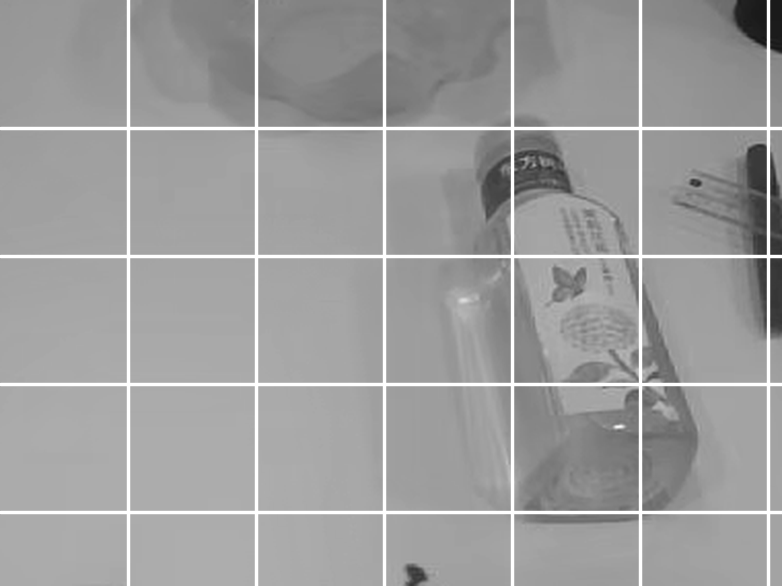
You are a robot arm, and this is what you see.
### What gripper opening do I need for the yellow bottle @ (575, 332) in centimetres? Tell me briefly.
The yellow bottle @ (575, 332) is roughly 6cm across.

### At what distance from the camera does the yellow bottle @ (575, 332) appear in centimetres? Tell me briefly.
The estimated depth of the yellow bottle @ (575, 332) from the camera is 39cm.

